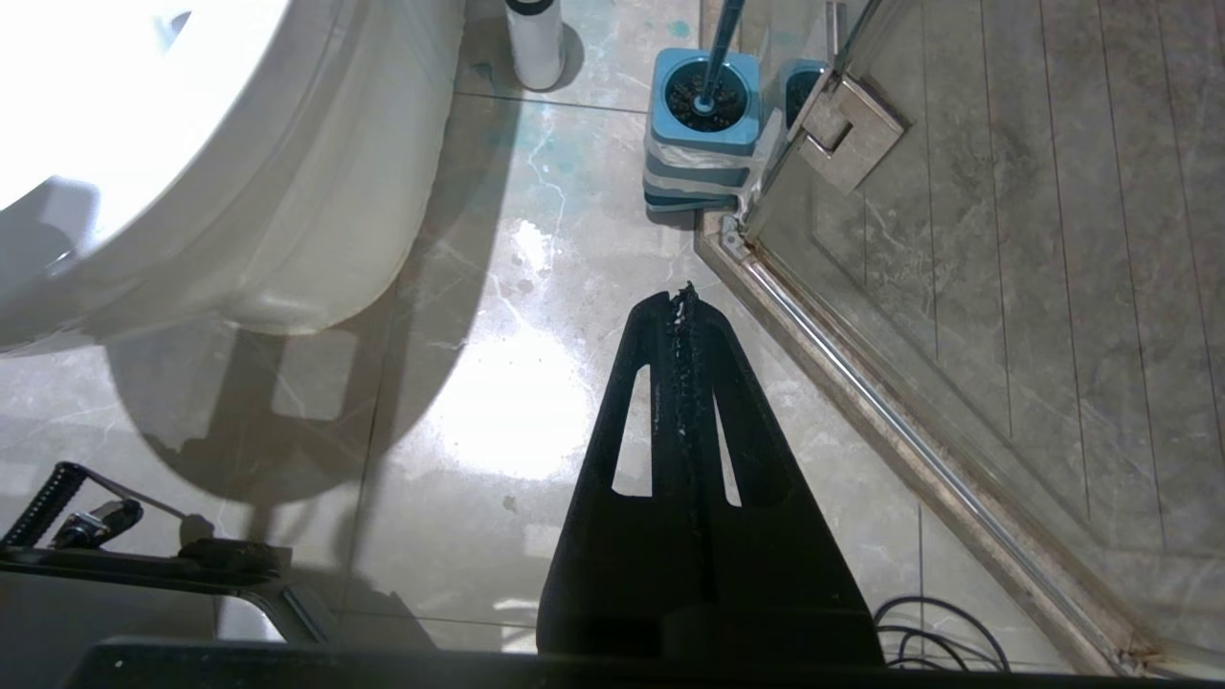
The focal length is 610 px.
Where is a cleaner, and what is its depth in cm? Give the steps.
Position in the image: (534, 44)
Edge pixels: (511, 47), (563, 40)
Span in pixels = √((563 - 511)² + (47 - 40)²) = 52 px
Actual span ≈ 6.0 cm
Depth = focal length · actual span / span in pixels = 610 · 6.0 / 52 = 70.4 cm
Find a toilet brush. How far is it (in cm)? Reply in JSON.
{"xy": [722, 39], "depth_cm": 49.8}
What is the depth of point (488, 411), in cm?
66.8
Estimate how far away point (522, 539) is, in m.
0.636
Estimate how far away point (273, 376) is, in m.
0.662
